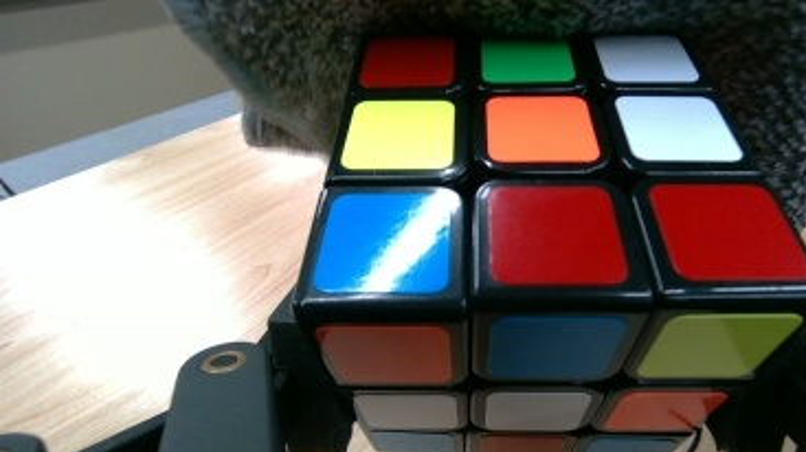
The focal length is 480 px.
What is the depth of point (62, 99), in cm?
124.7
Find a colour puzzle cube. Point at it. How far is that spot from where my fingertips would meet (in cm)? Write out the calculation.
Where the fingertips would meet: at (508, 290), depth: about 11.2 cm
Colour puzzle cube: at (561, 281), depth: about 5.7 cm
Forward = object depth - fingertip depth = 5.7 - 11.2 = -5.5 cm
Right of the fingertips: about 0.1 cm
Down from the fingertips: about -0.4 cm
Distance = sqrt(forward^2 + right^2 + down^2) = sqrt((-5.5)^2 + 0.1^2 + (-0.4)^2) = 5.5 cm
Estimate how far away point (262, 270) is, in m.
0.284
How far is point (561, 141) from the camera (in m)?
0.070
